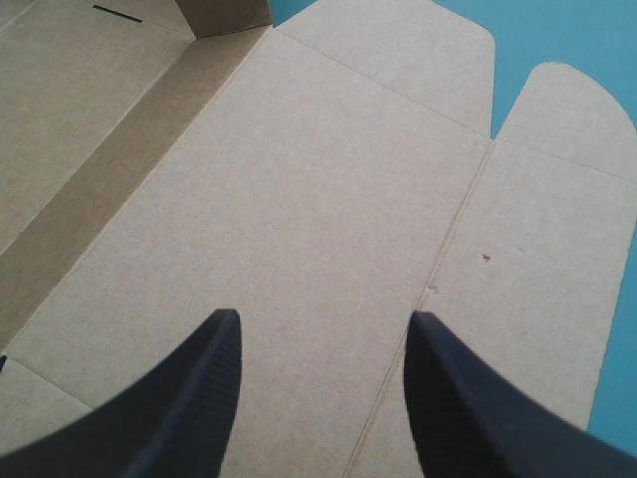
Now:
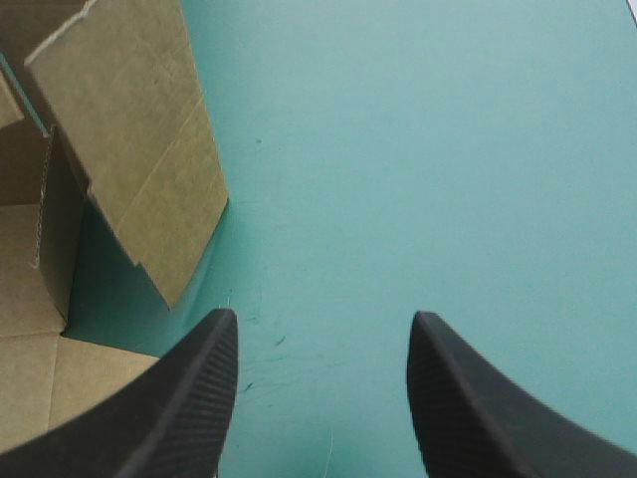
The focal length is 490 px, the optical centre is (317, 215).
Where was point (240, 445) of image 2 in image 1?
[315, 432]
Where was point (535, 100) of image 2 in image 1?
out of view
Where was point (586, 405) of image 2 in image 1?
out of view
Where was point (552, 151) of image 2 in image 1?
out of view
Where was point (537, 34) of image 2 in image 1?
out of view
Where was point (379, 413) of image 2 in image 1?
hidden
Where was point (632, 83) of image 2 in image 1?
out of view
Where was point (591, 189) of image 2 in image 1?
out of view
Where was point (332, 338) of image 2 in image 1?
hidden
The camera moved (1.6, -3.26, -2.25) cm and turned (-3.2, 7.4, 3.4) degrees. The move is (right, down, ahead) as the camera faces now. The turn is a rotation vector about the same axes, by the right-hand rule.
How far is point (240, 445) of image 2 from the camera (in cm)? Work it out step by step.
Match in image 1: (315, 432)
Lens distortion: small
Without the rotation = (315, 432) rotated by (3.2, -7.4, -3.4) degrees = (264, 403)
Disparity in y = 403 - 445 = -42 px
Pixels from centre = 403 - 215 = 188 px
Depth = (focal length × move down - pixels from centre × move ahead) / disparity = (490 × (-3.26) - 188 × (-2.25)) / (-42) = (-1597.4 - (-423)) / (-42) = -1174.4 / (-42) = 28.0 cm
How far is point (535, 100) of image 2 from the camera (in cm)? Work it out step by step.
Match in image 1: out of view, so can't triangulate
Estimated depth ≈ 41.1 cm
